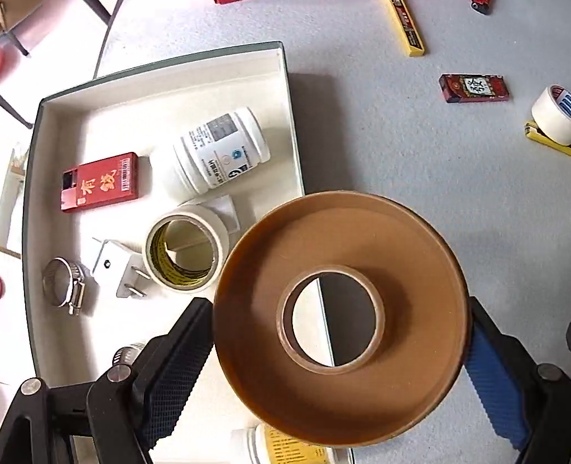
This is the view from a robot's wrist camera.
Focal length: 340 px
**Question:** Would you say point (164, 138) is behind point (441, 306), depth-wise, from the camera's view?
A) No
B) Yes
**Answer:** B

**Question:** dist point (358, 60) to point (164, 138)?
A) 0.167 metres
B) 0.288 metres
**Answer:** A

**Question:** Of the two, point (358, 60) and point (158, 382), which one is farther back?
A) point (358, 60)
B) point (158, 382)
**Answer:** A

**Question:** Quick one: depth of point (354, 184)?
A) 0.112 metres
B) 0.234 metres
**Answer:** B

